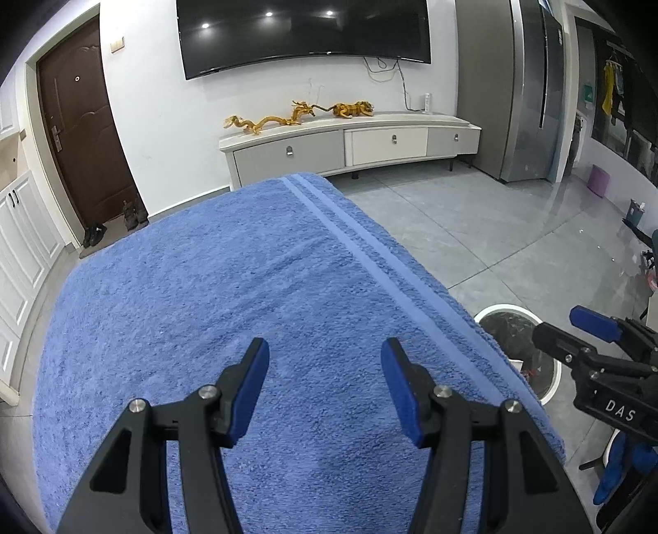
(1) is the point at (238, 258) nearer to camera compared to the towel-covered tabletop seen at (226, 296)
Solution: no
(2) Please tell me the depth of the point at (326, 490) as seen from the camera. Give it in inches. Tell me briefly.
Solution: In this image, the depth of the point at (326, 490) is roughly 5.0 inches.
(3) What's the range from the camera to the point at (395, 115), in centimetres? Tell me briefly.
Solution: The camera is separated from the point at (395, 115) by 134.6 centimetres.
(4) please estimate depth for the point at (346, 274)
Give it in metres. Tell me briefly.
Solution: Along the camera's viewing axis, the point at (346, 274) is 0.269 metres out.
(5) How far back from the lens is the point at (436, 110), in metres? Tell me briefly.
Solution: The z-distance from the camera to the point at (436, 110) is 1.526 metres.
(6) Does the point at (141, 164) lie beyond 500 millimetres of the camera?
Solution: yes
